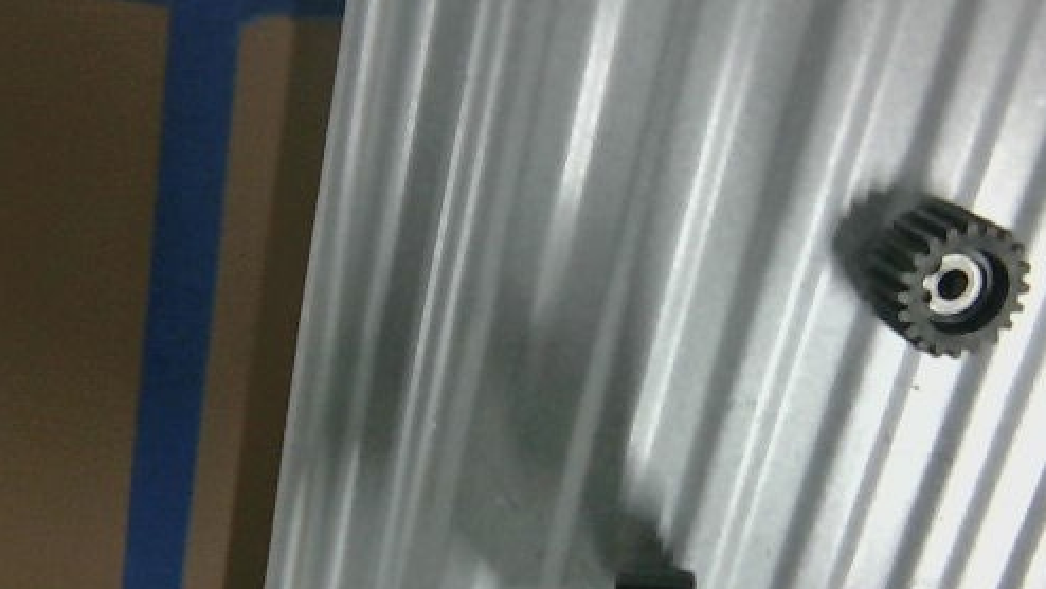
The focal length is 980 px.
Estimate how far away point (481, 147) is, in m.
0.145
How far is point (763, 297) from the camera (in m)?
0.155
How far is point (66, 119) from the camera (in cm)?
14.3
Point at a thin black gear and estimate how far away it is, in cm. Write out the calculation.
Position in the image: (936, 242)
Endpoints: (886, 226), (1007, 326)
Size in pixels = √((1007 − 886)² + (326 − 226)²) = 157 px
True size ≈ 2.3 cm
Distance = focal length × true size / size in pixels = 980 × 2.3 / 157 = 14.4 cm
